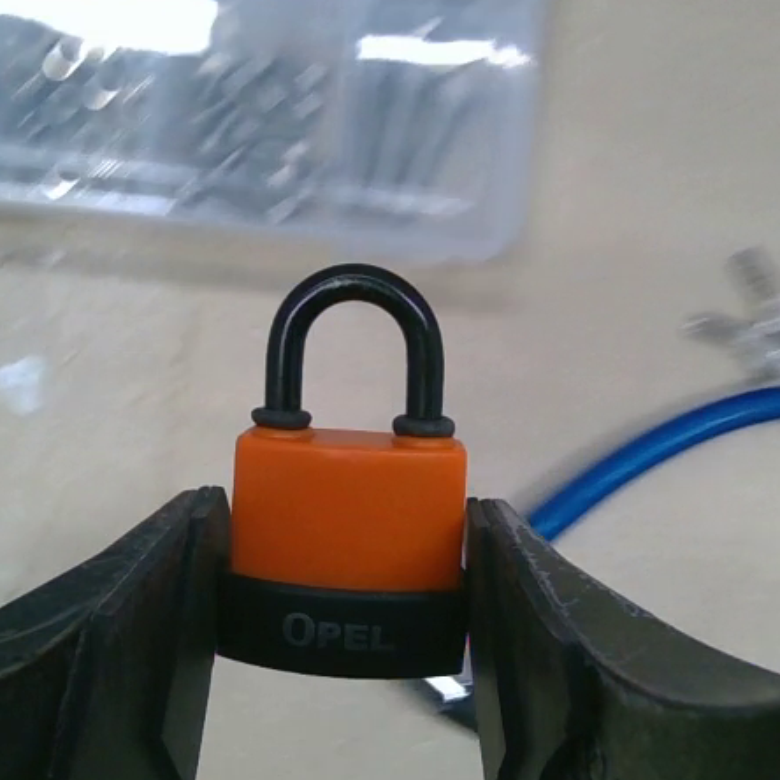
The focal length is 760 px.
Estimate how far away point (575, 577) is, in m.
0.099
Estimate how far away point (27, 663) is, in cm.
6.7
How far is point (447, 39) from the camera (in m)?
0.242
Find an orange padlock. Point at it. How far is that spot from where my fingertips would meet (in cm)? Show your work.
Where the fingertips would meet: at (346, 512), depth ≈ 14.8 cm
Orange padlock: at (341, 584), depth ≈ 12.7 cm
Forward = object depth − fingertip depth = 12.7 − 14.8 = -2.1 cm
Right of the fingertips ≈ 0.0 cm
Down from the fingertips ≈ 0.9 cm
Total distance = √(forward² + right² + down²) = √((-2.1)² + 0.0² + 0.9²) = 2.3 cm
